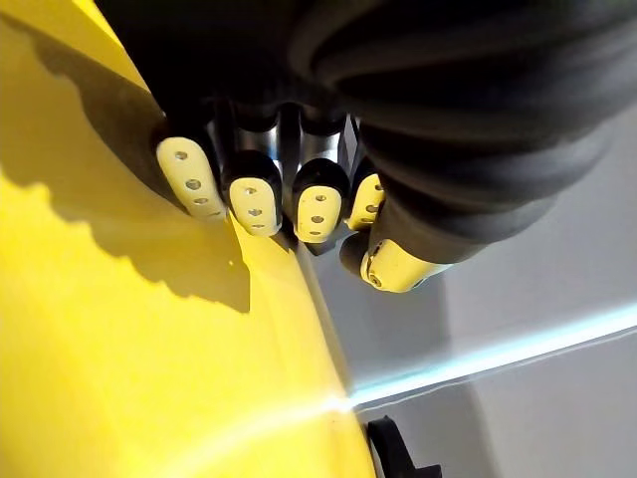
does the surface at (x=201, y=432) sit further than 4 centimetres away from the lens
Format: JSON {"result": true}
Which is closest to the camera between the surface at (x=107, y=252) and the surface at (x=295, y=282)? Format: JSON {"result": "surface at (x=107, y=252)"}
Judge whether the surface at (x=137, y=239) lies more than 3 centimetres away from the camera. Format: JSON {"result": true}
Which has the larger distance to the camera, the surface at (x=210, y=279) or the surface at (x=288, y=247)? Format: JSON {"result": "surface at (x=288, y=247)"}
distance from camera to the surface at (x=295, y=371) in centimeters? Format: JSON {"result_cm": 15.7}
